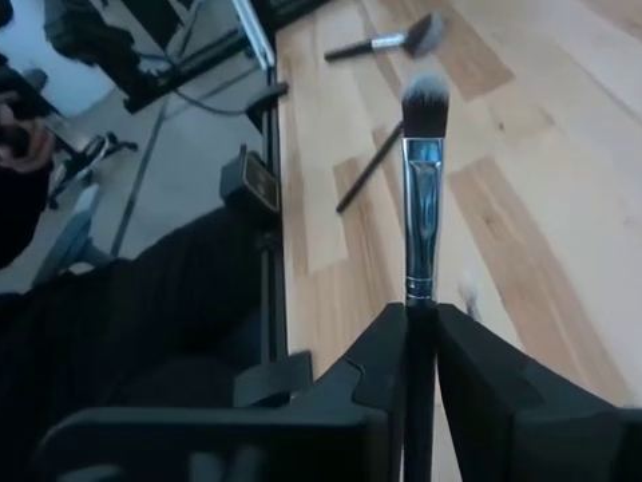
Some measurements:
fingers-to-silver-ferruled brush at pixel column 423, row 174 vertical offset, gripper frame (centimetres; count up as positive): +3.6
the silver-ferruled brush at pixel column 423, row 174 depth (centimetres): 9.5
